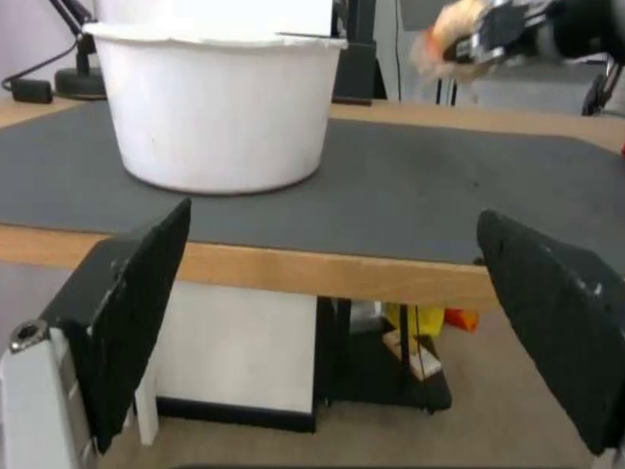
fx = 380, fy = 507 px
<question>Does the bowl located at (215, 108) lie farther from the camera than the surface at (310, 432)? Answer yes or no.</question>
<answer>No</answer>
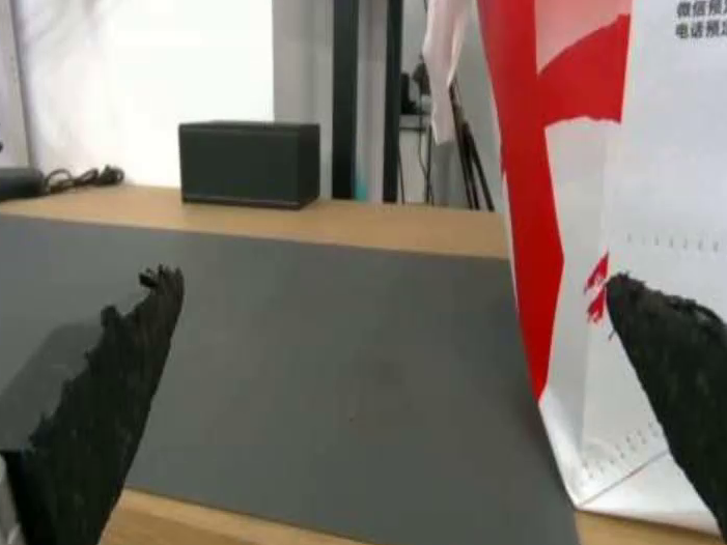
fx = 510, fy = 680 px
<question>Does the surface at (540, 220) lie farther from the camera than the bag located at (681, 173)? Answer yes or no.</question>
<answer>Yes</answer>
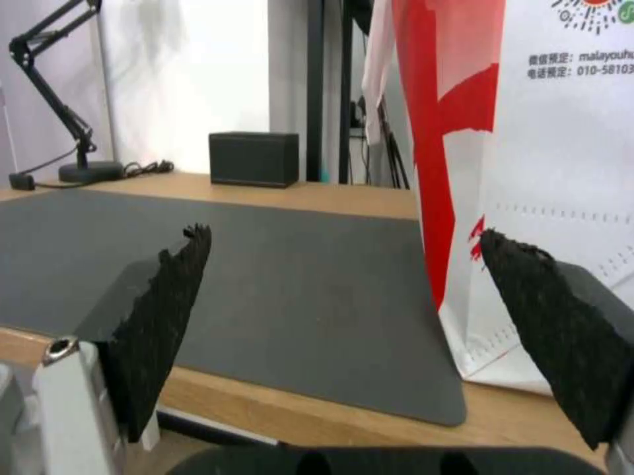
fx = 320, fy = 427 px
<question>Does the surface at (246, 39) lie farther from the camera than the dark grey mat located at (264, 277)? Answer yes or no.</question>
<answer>Yes</answer>
